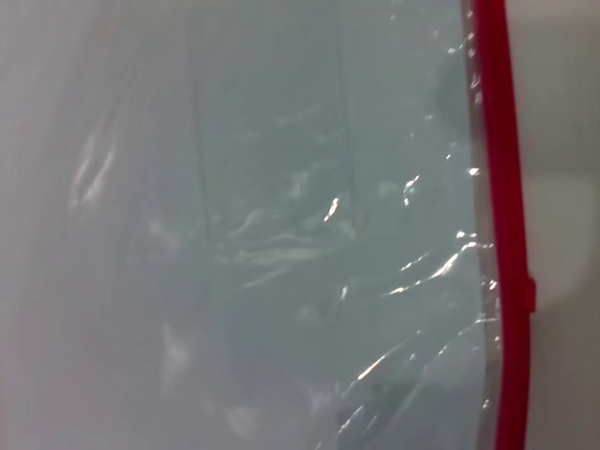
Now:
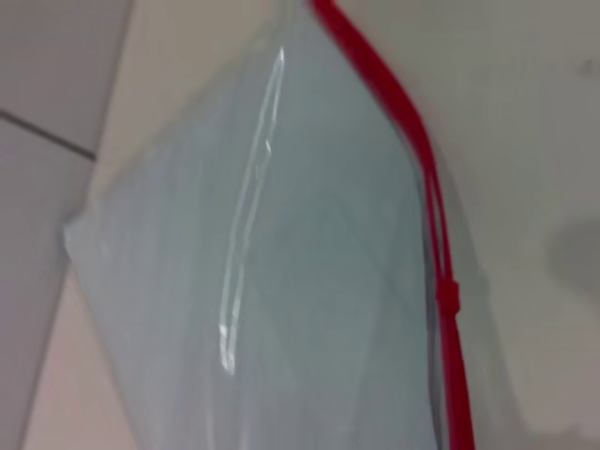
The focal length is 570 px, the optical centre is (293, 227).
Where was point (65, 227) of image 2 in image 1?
out of view
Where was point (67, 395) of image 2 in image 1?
out of view
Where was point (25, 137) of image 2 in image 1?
out of view
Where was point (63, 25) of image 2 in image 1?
out of view
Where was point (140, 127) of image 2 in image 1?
out of view
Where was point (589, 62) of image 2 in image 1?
out of view
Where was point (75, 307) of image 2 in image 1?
out of view
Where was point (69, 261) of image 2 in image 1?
out of view
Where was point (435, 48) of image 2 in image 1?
out of view
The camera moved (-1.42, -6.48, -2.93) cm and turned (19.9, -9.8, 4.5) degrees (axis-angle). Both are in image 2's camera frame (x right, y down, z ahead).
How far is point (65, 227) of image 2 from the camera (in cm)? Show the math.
In image 1: out of view, so can't triangulate
Estimated depth ≈ 37.0 cm
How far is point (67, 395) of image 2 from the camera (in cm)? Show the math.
In image 1: out of view, so can't triangulate
Estimated depth ≈ 35.3 cm
